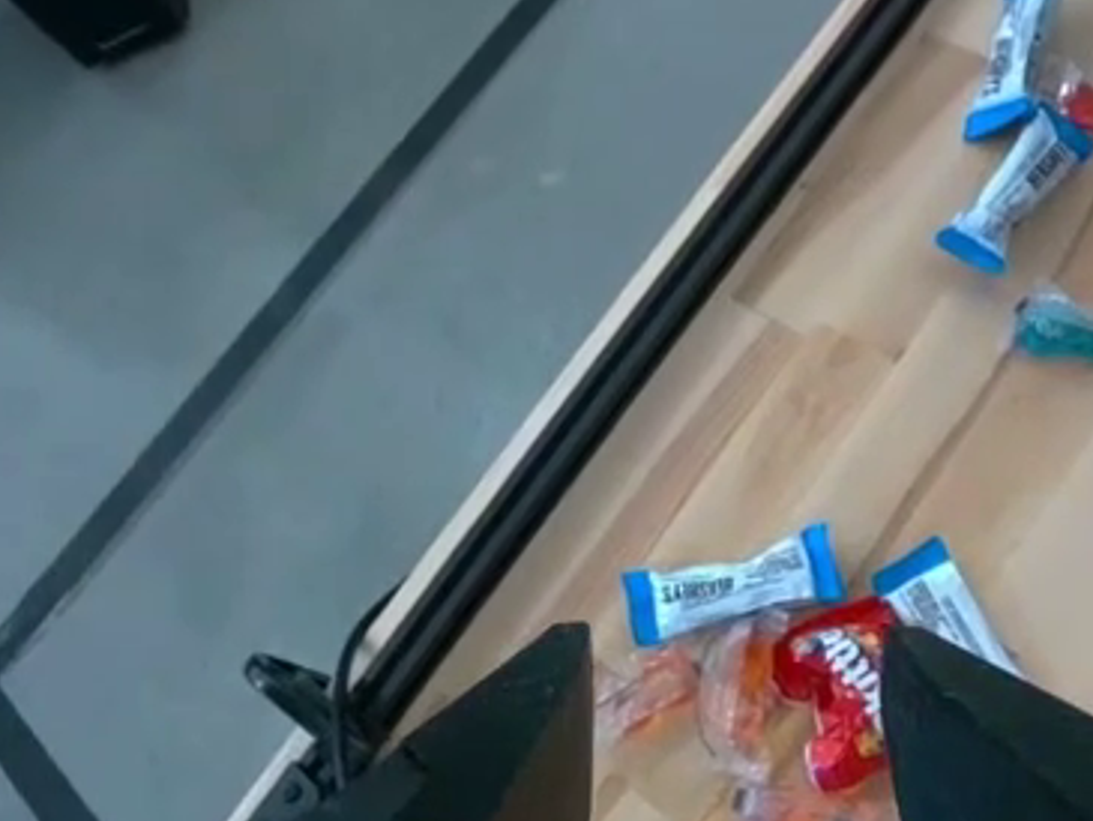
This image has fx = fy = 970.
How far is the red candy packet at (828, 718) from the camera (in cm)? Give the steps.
Physical size ≈ 7.0 cm
Endpoints: (824, 789), (836, 610)
Size in pixels = √((836 - 824)² + (789 - 610)²) = 179 px
Depth = focal length · physical size / size in pixels = 970 · 7.0 / 179 = 37.9 cm
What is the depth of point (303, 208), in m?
1.76
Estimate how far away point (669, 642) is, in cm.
41.4
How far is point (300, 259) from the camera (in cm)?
172.2
